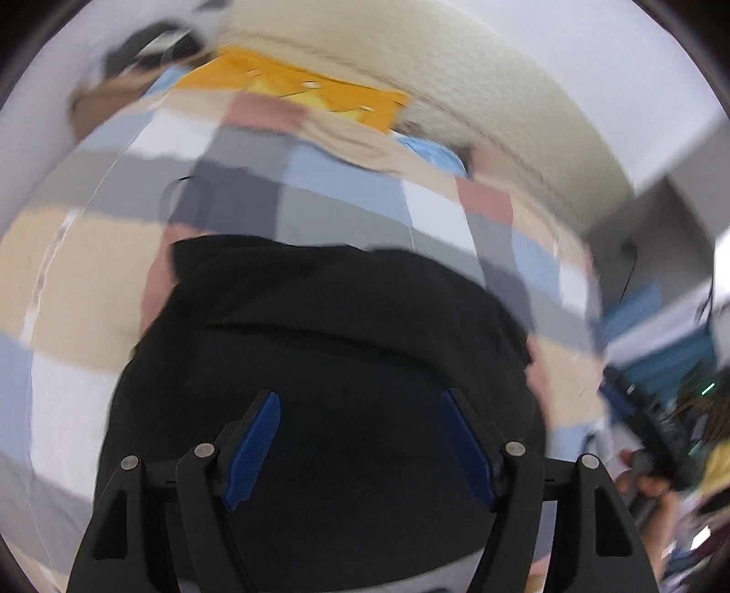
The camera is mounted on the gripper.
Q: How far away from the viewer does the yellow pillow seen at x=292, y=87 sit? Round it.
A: 51 cm.
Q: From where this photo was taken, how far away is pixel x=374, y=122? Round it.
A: 58 cm.
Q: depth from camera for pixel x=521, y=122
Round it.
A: 68 cm.
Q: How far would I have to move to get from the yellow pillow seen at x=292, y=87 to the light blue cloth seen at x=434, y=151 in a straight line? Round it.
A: 46 cm.
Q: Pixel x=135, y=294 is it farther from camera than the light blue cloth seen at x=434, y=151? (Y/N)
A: N.
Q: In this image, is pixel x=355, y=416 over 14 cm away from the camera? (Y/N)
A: Y.
